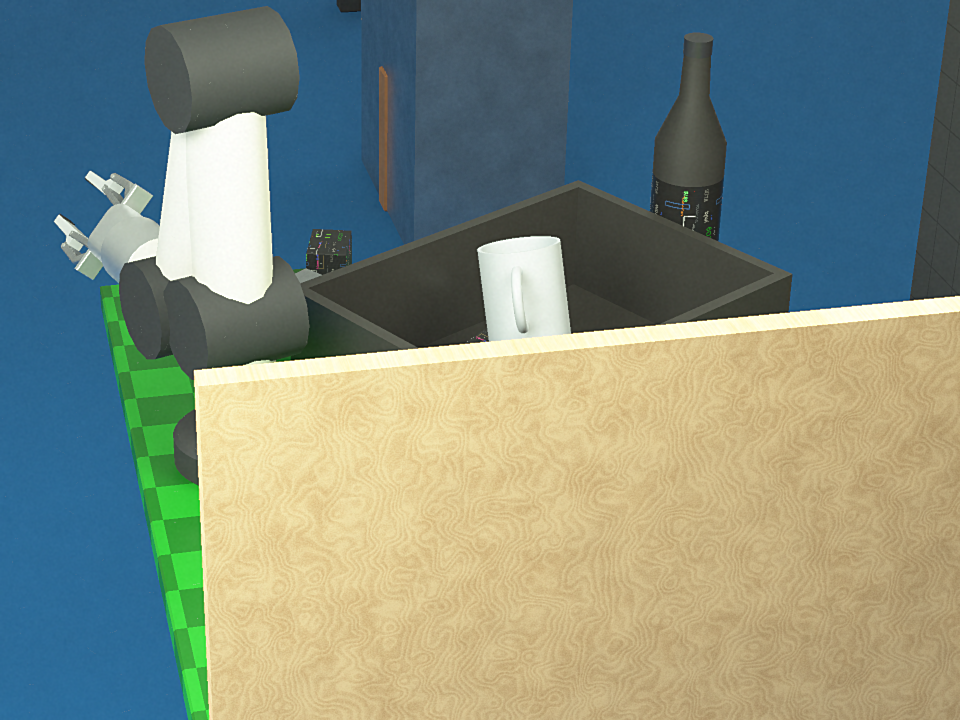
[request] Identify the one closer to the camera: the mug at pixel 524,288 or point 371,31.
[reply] the mug at pixel 524,288
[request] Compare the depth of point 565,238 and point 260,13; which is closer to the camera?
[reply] point 260,13
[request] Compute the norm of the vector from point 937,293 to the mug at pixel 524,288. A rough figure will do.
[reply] 71 cm
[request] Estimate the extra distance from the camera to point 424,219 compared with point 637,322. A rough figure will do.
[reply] 185 cm
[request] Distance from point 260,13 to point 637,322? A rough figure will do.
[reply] 63 cm
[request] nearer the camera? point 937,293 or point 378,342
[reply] point 378,342
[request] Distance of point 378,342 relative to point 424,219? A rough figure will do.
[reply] 216 cm
